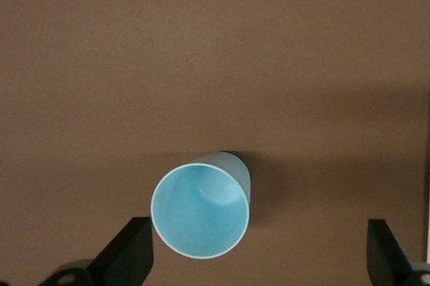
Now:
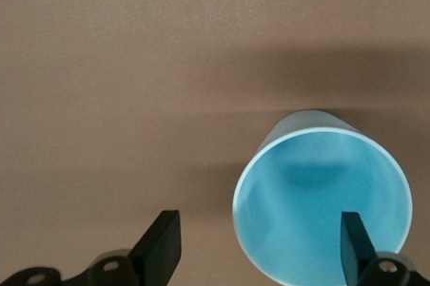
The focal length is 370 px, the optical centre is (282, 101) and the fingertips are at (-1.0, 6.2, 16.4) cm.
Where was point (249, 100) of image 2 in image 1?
[185, 143]
